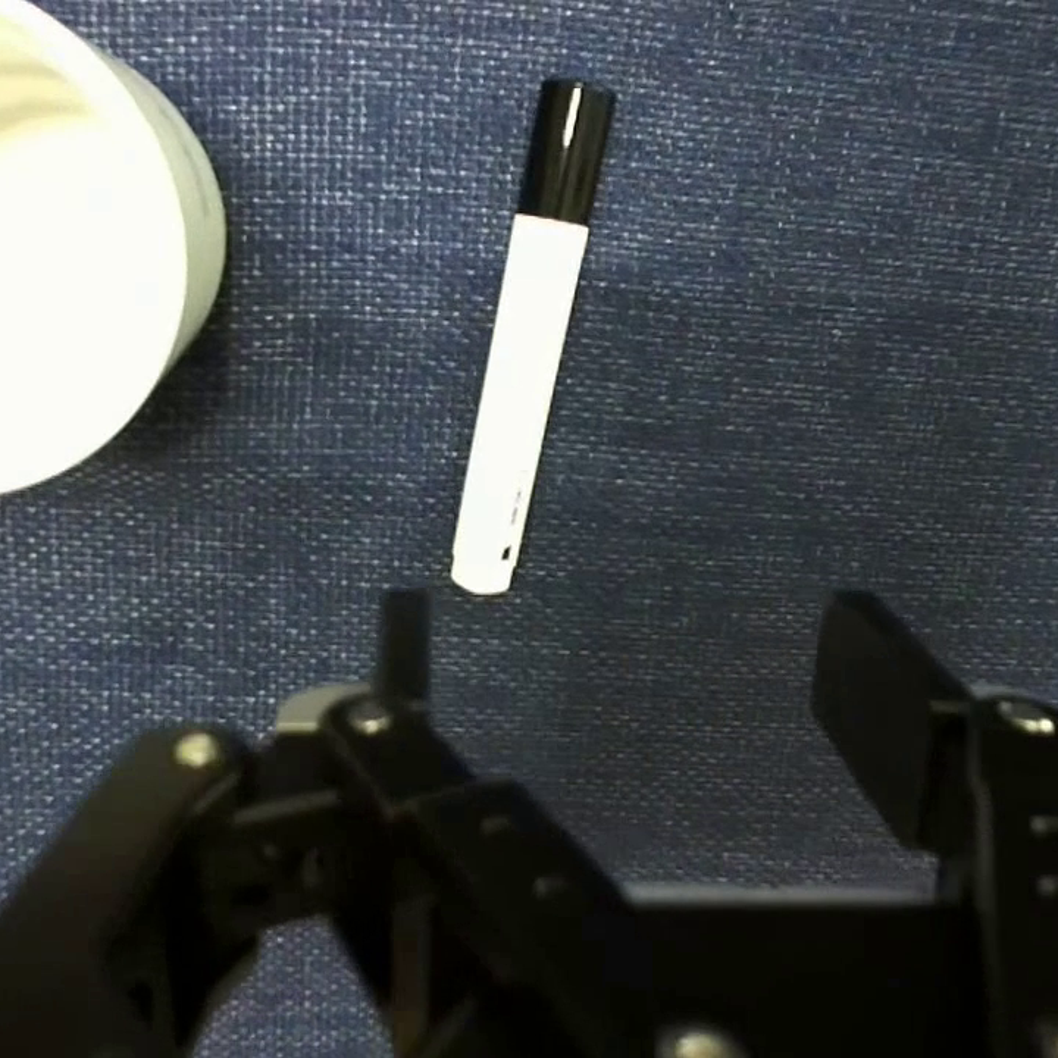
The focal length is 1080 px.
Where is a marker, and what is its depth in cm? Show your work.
Location: (576, 105)
Endpoints: (474, 592), (581, 82)
Apparent size = √((581 - 474)² + (592 - 82)²) = 521 px
True size ≈ 14.7 cm
Depth = focal length × true size / apparent size = 1080 × 14.7 / 521 = 30.5 cm
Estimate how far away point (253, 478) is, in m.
0.315
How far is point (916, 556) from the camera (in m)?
0.342
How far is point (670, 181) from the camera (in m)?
0.299
